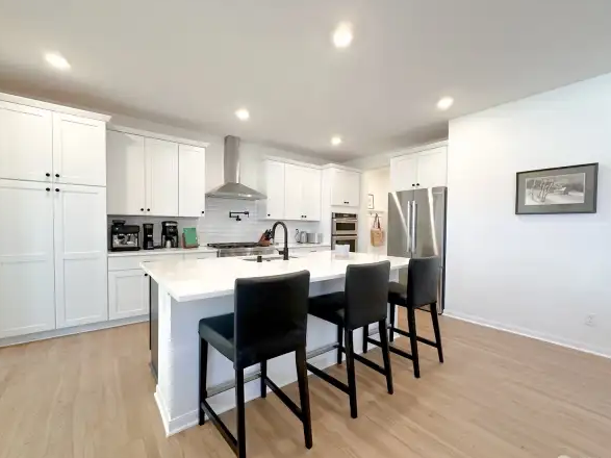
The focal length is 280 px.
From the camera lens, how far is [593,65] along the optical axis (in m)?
2.55

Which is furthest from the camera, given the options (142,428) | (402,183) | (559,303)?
(402,183)

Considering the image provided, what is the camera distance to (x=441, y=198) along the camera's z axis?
3.93 m

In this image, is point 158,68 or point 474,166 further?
point 474,166

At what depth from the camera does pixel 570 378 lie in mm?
2264

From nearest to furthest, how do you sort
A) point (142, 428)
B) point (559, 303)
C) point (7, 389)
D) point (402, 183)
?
point (142, 428) < point (7, 389) < point (559, 303) < point (402, 183)

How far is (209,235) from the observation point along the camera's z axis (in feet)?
14.8

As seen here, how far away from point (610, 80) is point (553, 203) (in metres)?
1.19

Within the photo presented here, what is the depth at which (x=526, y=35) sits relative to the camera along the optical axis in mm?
2135

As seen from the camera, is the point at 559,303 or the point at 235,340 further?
the point at 559,303

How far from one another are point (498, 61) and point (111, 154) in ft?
13.6

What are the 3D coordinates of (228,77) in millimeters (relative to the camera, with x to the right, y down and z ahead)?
(-752, -1476, 2771)

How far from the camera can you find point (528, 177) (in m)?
3.16

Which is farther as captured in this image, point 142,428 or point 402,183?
point 402,183

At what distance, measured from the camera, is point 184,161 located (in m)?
3.94

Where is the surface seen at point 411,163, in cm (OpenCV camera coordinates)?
(165, -101, 440)

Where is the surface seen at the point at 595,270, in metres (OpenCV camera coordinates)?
(2.82, 0.40, 2.75)

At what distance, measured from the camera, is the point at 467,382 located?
2.18 metres

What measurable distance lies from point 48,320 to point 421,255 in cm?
452

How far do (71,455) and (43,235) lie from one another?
227cm

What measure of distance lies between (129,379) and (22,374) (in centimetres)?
88

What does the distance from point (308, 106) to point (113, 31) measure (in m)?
1.98

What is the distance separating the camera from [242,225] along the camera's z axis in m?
4.87
